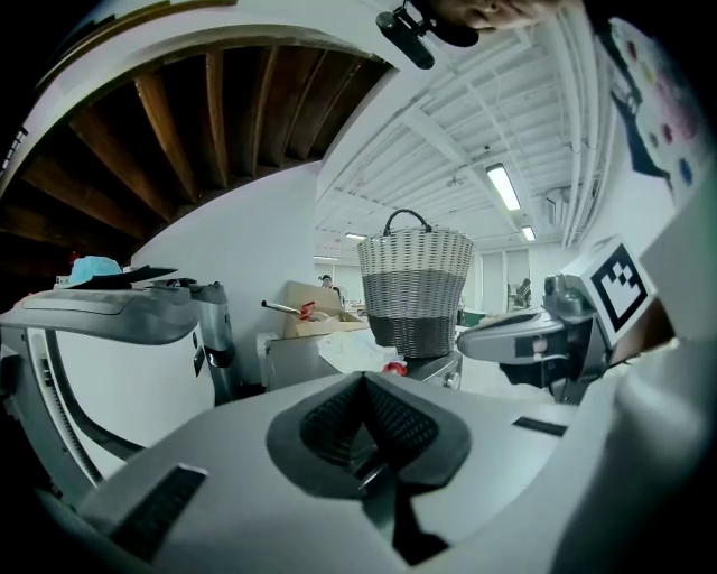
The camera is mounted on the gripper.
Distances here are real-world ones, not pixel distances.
- spatial distance the spot at pixel (504,244) to the spot at pixel (226,394): 6.4m.
- closer to camera (the spot at pixel (249,302) vs the spot at pixel (226,394)): The spot at pixel (226,394).
- camera-nearest of the spot at pixel (306,186) and the spot at pixel (504,244): The spot at pixel (306,186).
- the spot at pixel (222,238) depth estimate: 1.2m.
